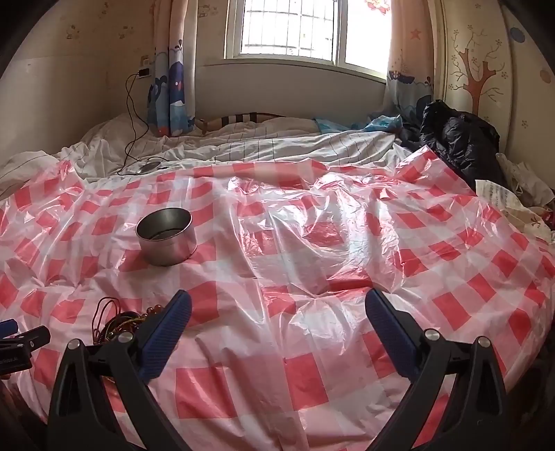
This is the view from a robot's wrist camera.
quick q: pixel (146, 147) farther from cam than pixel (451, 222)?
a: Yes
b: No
a

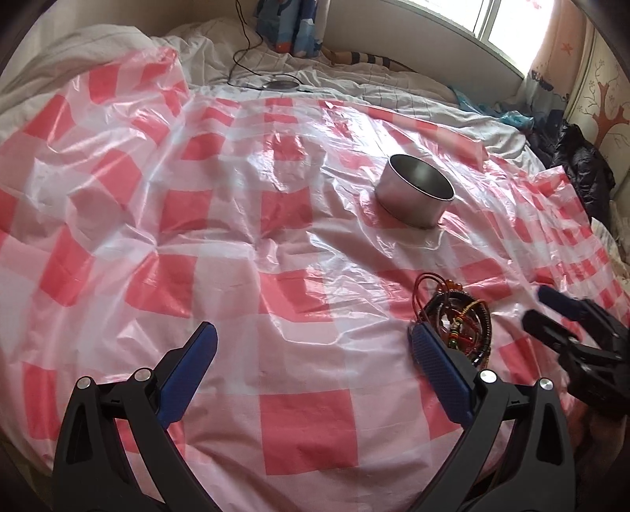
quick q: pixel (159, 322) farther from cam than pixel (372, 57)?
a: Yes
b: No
b

